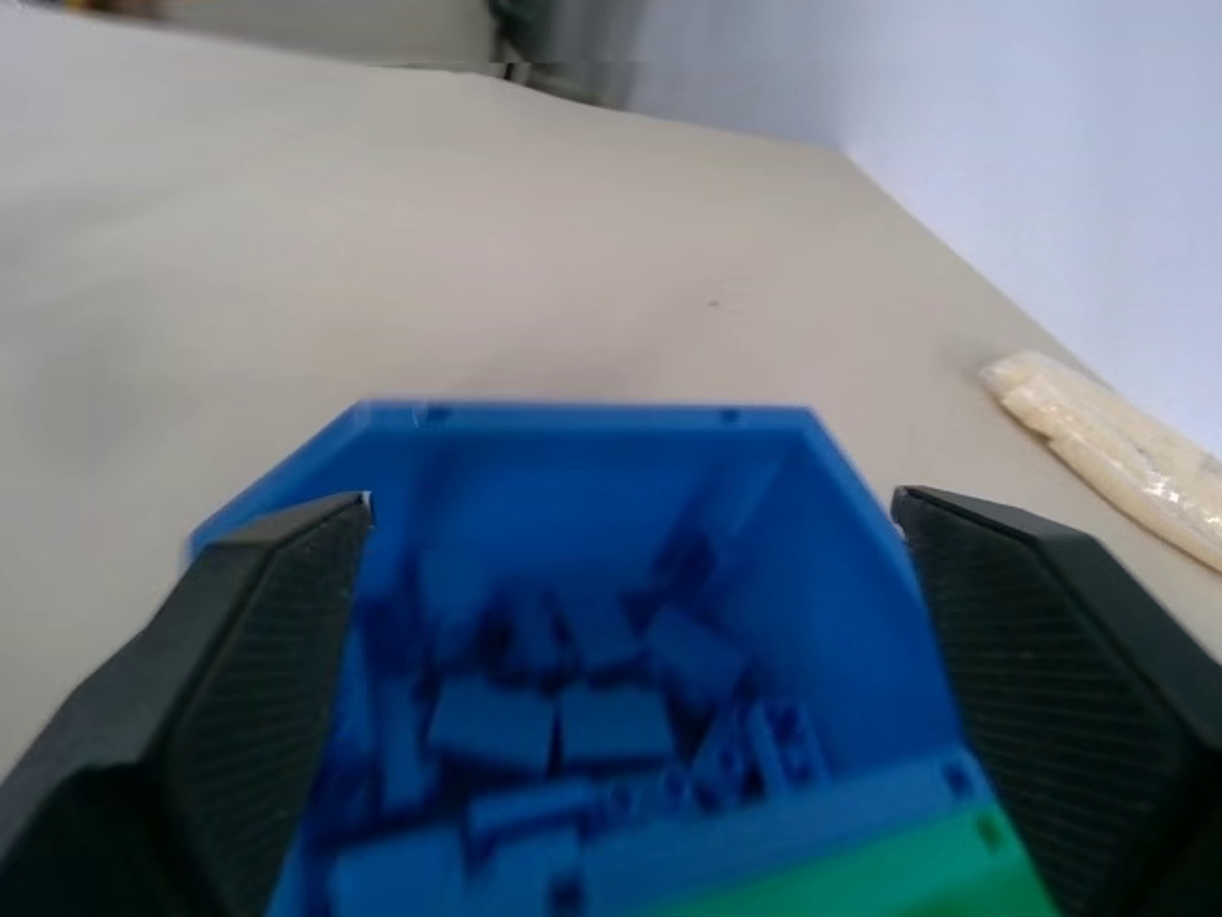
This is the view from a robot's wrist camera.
Input: If the block near (485, 725) tows the blue brick near (701, 667) behind it, which way is the pair heading in the image, left or right?
Output: Left
Input: If the block near (485, 725) started tipping sideways toward the blue brick near (701, 667), which side of the block near (485, 725), right or left as the camera sees it, would need a brace?
Output: Right
